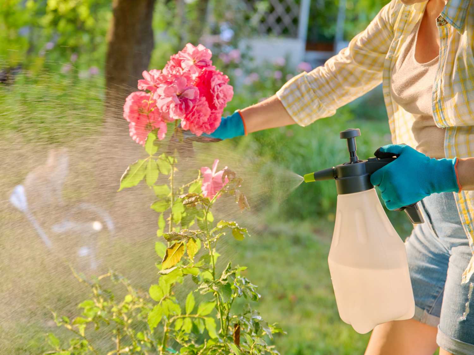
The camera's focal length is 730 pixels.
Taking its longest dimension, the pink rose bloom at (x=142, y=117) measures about nine centimetres.
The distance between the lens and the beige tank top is one hundred twenty-two centimetres.
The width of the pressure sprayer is fourteen centimetres.
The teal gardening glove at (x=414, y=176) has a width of eight centimetres.
